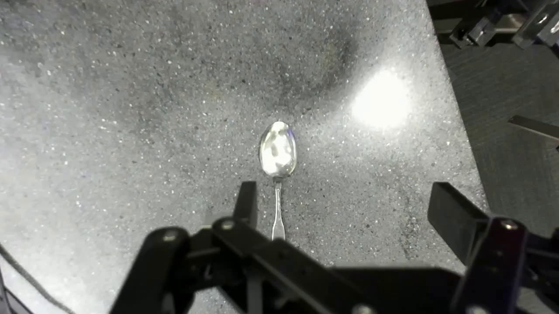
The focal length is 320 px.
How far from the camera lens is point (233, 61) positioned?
11.73 inches

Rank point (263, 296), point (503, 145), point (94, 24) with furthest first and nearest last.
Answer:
point (503, 145)
point (94, 24)
point (263, 296)

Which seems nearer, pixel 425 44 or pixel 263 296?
pixel 263 296

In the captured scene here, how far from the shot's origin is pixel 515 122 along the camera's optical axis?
1.286 metres

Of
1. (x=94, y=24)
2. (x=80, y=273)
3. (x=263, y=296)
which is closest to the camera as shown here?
(x=263, y=296)

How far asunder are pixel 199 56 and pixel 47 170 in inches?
8.20

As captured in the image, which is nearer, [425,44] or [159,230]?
[159,230]

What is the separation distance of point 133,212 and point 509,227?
0.347m

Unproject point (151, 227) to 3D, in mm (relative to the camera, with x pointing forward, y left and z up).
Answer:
(364, 148, -80)

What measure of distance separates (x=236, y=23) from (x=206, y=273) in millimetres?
236

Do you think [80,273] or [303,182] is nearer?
[303,182]

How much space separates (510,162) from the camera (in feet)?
4.504

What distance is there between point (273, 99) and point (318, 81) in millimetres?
46

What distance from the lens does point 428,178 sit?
33.6 cm

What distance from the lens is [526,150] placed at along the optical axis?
134.8 cm

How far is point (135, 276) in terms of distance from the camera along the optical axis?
0.088 meters

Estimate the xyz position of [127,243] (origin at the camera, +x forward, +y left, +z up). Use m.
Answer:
(0.372, 0.179, -0.100)

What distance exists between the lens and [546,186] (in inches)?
55.15

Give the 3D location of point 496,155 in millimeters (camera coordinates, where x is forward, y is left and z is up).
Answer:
(1363, -911, 10)

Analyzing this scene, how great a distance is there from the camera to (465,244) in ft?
0.425

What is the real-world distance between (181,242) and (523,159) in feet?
5.405

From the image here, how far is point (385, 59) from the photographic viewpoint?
11.59 inches

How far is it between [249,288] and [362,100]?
0.811 feet
